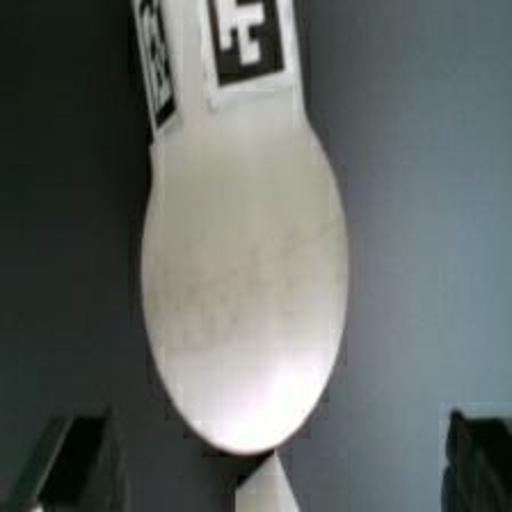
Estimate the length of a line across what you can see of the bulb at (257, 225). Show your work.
Physical span ≈ 5.2 cm
Opposite edges: (145, 228), (344, 223)
Apparent span = √((344 − 145)² + (228 − 223)²) = 199 px
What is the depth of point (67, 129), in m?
0.130
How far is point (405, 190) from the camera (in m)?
0.139
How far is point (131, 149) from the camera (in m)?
0.132
